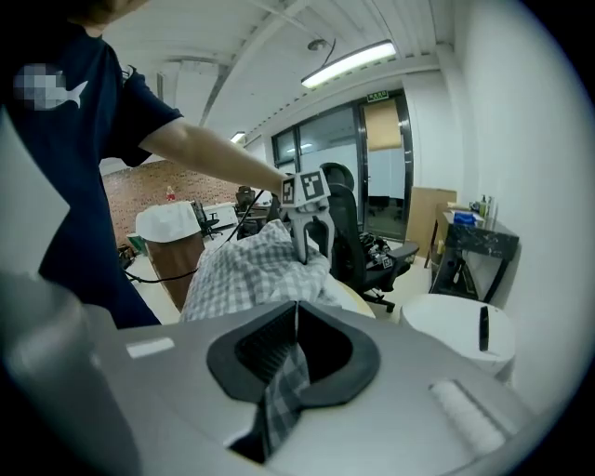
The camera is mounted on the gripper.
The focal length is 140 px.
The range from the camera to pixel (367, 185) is 241.7 centimetres.
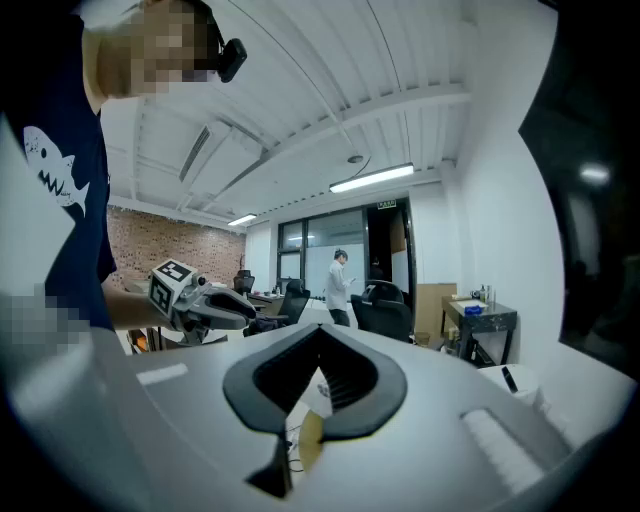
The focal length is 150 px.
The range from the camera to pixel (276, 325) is 149.9 centimetres.
